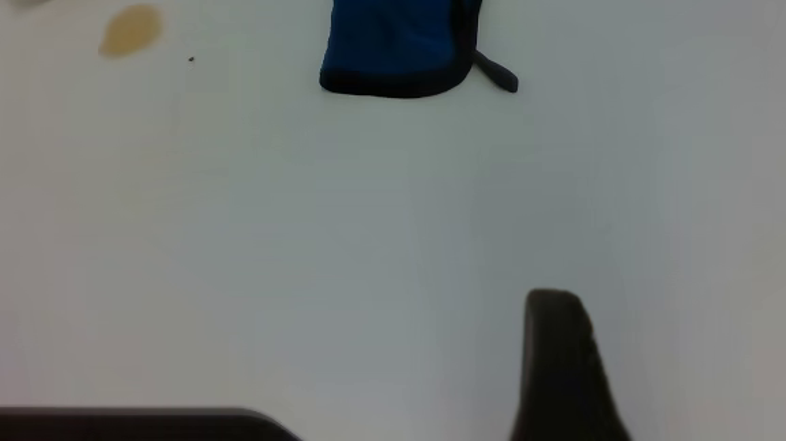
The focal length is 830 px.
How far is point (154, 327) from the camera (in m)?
0.49
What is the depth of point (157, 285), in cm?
50.5
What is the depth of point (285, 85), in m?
0.58
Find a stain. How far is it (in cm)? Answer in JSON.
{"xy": [132, 31], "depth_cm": 61.5}
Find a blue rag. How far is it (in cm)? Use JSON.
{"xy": [405, 18], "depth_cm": 59.1}
